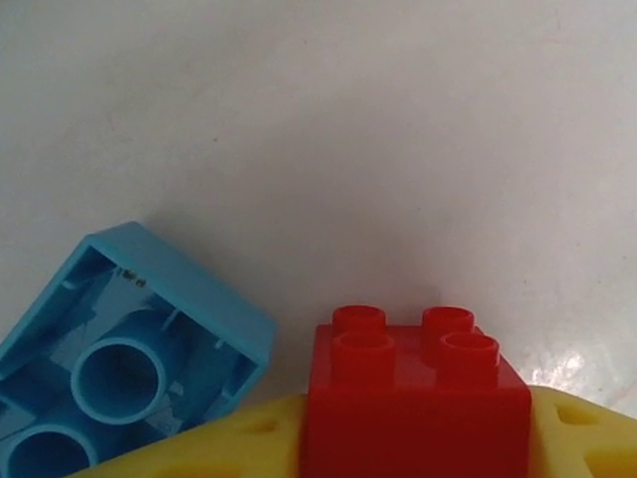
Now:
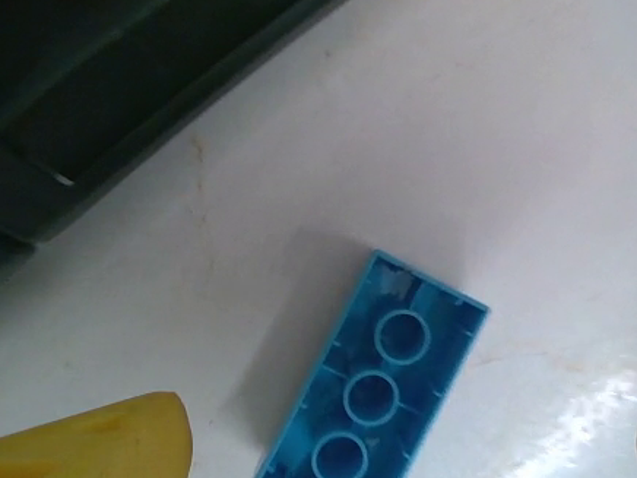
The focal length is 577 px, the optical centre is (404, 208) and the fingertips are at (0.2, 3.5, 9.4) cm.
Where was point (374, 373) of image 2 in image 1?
[57, 429]
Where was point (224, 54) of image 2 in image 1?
out of view
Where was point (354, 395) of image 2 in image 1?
[23, 456]
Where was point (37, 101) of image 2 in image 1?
out of view
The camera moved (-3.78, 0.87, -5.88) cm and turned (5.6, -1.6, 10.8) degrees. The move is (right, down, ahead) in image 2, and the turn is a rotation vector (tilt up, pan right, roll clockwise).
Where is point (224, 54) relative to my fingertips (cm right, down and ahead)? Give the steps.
Same point in image 1: out of view, so can't triangulate
Depth: about 12.1 cm
Right of the camera = (x - centre x) * depth / focal length = (224 - 404) * 12.1 / 577 = -3.8 cm
Down from the camera = (y - centre y) * depth / focal length = (54 - 208) * 12.1 / 577 = -3.2 cm
From the fingertips = (right, down, depth) - fingertips = (-3.8, -3.2, 12.1) - (0.2, 3.5, 9.4) = (-4.0, -6.7, 2.7) cm
Between the fingers? no
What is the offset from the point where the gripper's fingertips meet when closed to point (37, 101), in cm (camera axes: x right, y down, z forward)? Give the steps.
Same point in image 1: out of view, so can't triangulate
Depth: about 10.7 cm
Right of the camera = (x - centre x) * depth / focal length = (37 - 404) * 10.7 / 577 = -6.8 cm
Down from the camera = (y - centre y) * depth / focal length = (101 - 208) * 10.7 / 577 = -2.0 cm
From the fingertips = (right, down, depth) - fingertips = (-6.8, -2.0, 10.7) - (0.2, 3.5, 9.4) = (-7.0, -5.5, 1.3) cm
Between the fingers? no
